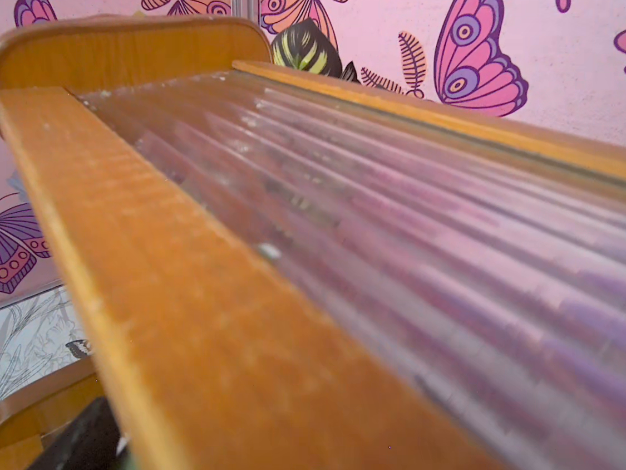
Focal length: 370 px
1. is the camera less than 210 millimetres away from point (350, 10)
no
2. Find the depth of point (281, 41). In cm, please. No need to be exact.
around 26 centimetres
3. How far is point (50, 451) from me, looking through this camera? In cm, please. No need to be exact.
around 7 centimetres
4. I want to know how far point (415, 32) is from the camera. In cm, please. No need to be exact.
around 39 centimetres
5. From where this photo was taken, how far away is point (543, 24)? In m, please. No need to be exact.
around 0.32 metres
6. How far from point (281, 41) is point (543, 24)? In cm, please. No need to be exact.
around 22 centimetres
